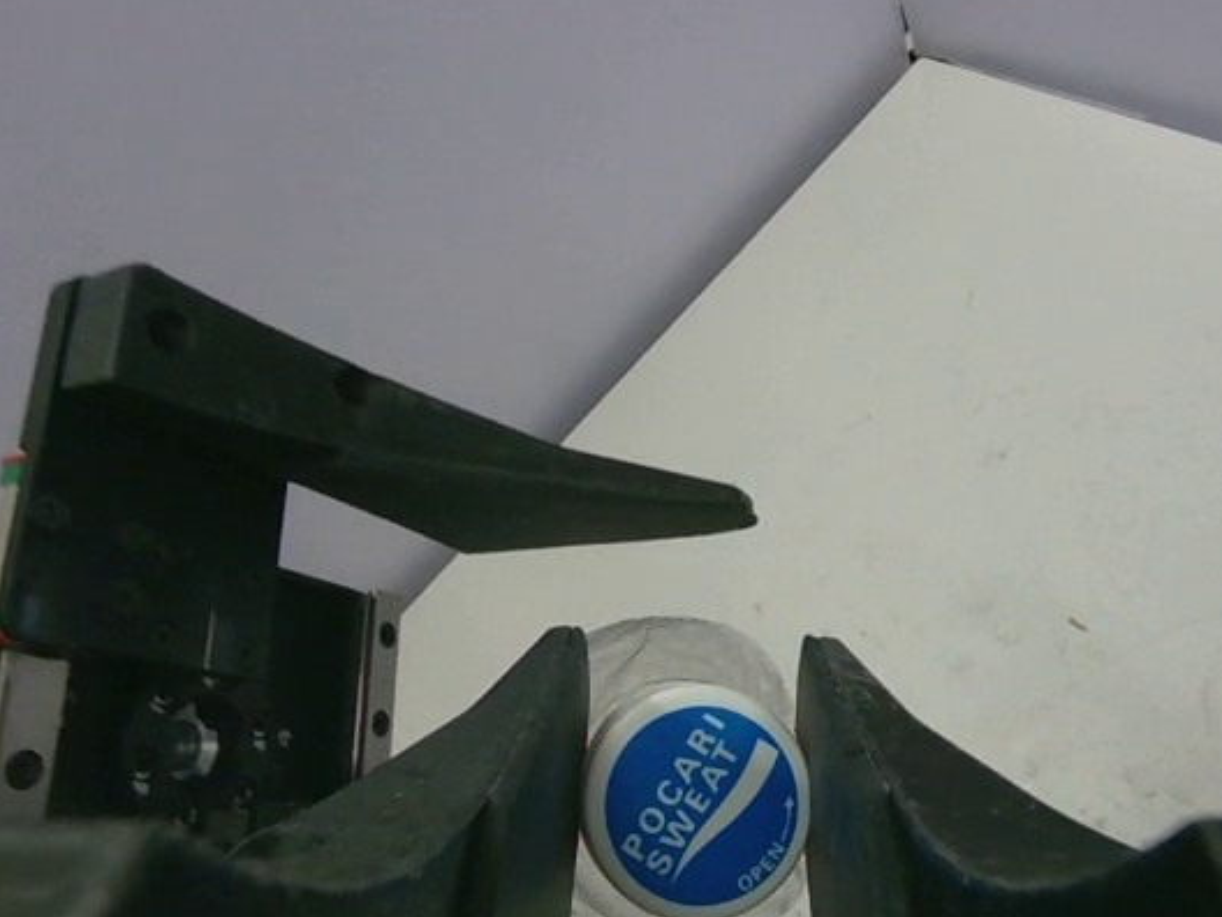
The blue label: how wide? [centimeters] Answer in JSON.
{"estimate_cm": 2.3}
what depth is the blue label at
[centimeters] Answer in JSON.
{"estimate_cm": 12.2}
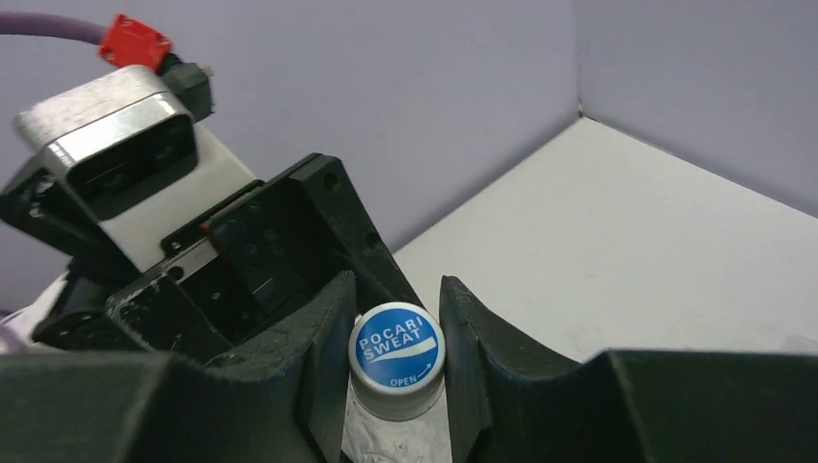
what depth is the blue label at
[centimeters] Answer in JSON.
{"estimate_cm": 12.4}
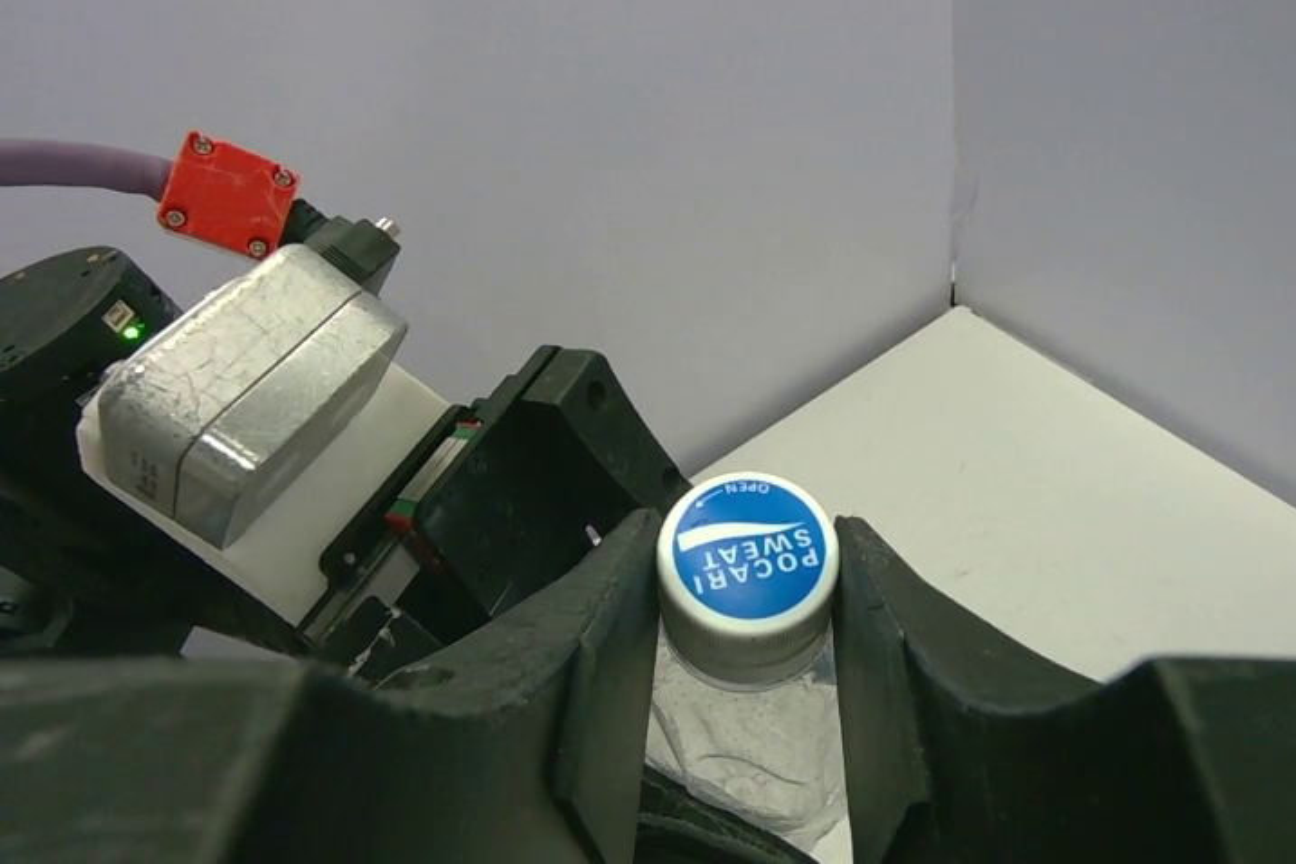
what depth is the blue label at
[centimeters] Answer in JSON.
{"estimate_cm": 12.8}
